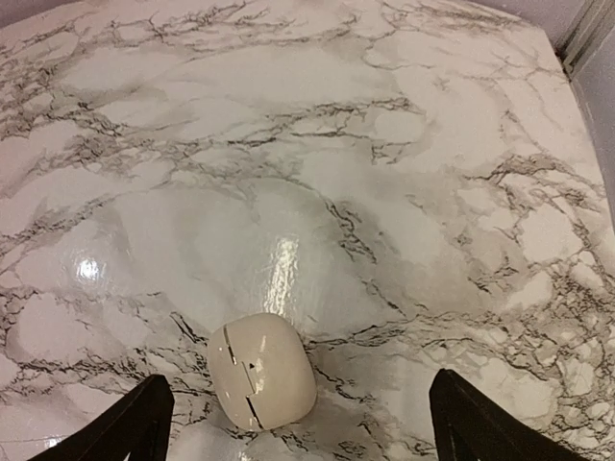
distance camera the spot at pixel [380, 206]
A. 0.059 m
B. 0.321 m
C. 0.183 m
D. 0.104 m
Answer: C
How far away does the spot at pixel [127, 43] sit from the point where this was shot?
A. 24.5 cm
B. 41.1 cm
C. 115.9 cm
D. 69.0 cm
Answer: A
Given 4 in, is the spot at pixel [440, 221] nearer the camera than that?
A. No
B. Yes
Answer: A
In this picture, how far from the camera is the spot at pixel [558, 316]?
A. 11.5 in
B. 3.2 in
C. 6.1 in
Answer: C
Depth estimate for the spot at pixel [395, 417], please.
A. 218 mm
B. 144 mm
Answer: B
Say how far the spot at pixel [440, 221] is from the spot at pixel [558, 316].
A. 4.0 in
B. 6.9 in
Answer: A
